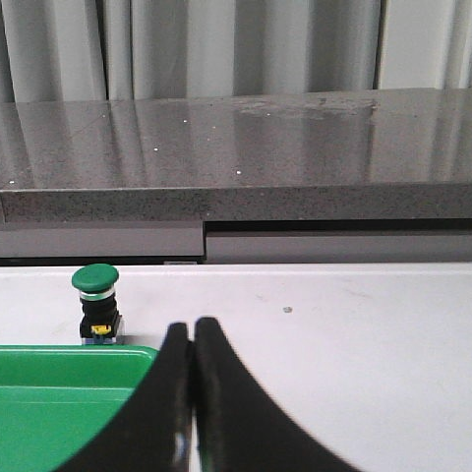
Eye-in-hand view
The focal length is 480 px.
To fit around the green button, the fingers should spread 3.7 cm.
